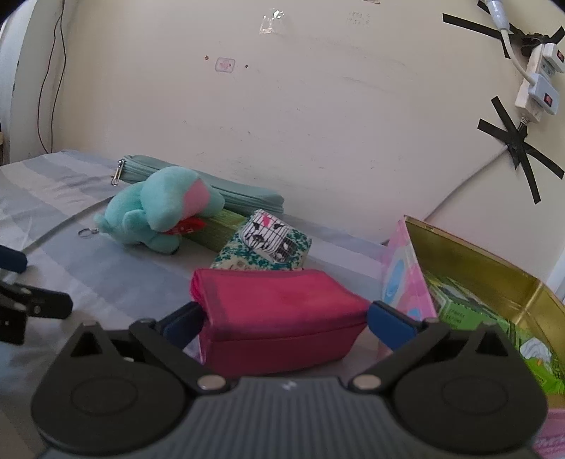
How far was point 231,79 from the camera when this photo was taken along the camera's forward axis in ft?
1.203

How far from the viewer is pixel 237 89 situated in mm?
372

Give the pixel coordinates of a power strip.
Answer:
[537,88]

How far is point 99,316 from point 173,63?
1.472ft

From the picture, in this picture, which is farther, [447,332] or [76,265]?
[76,265]

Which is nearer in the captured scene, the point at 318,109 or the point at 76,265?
the point at 76,265

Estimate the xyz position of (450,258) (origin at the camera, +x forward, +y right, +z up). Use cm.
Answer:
(34.3, 25.0, -2.7)

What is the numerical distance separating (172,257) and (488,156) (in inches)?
18.85

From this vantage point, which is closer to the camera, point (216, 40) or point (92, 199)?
point (92, 199)

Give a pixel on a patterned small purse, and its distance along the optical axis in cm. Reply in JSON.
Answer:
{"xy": [268, 240], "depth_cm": 21.4}

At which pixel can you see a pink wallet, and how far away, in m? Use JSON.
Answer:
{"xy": [278, 303], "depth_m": 0.134}

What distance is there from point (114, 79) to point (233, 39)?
29.2 cm

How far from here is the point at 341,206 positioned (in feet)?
1.353

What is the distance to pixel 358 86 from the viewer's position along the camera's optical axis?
0.335 meters

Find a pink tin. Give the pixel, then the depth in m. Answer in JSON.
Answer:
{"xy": [405, 269], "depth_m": 0.210}

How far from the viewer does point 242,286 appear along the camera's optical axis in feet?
0.496

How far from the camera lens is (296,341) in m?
0.123

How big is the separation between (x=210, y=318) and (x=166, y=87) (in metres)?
0.464

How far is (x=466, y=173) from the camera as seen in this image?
344 millimetres

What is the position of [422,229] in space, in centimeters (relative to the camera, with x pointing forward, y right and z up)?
(34.3, 19.6, 1.6)

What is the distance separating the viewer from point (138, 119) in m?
0.424
